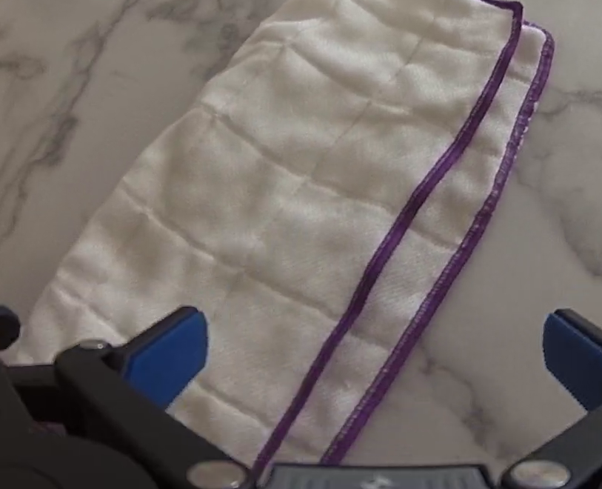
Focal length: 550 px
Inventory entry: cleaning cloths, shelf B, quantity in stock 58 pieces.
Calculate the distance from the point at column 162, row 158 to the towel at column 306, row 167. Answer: 63 mm.
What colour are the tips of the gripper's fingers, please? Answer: The tips of the gripper's fingers are blue.
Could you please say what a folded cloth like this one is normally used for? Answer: Wiping or drying things
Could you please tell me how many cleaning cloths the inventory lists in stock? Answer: 58 pieces
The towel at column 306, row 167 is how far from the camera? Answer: 242 mm.
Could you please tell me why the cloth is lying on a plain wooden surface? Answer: The cloth is actually lying on a marble-patterned surface, not a plain wooden one.
